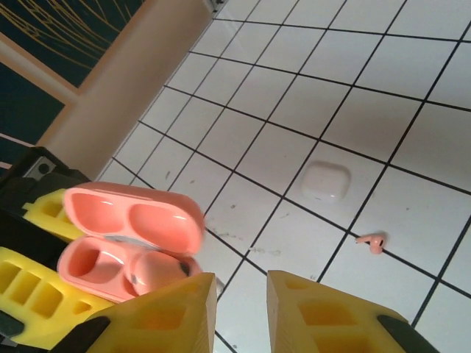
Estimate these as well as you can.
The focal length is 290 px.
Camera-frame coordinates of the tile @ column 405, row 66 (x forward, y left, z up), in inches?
(16.1, -9.5, 6.3)
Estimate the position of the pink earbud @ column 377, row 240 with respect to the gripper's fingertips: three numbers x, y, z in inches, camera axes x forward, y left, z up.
(9.2, -6.2, -1.4)
